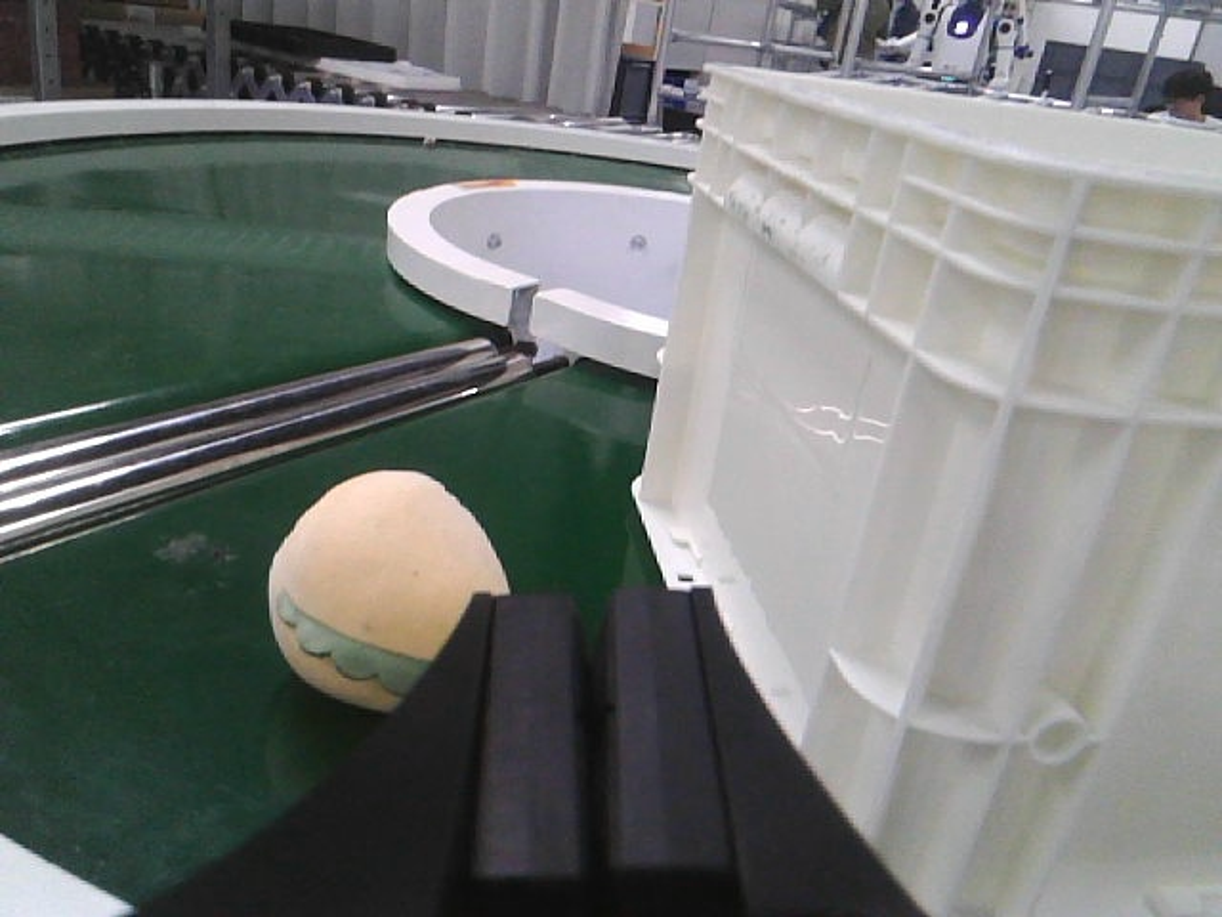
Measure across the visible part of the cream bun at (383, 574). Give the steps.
Actual span ≈ 7.6 cm
Opposite edges: (293, 667), (457, 499)
Span in pixels = sqrt((457 - 293)^2 + (667 - 499)^2) = 235 px
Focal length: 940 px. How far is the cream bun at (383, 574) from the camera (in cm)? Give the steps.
Depth = focal length * actual span / span in pixels = 940 * 7.6 / 235 = 30.4 cm
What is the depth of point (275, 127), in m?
1.480
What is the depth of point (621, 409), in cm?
62.0
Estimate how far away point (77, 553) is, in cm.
39.8
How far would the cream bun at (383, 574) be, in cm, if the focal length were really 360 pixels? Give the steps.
Depth = focal length * actual span / span in pixels = 360 * 7.6 / 235 = 11.6 cm
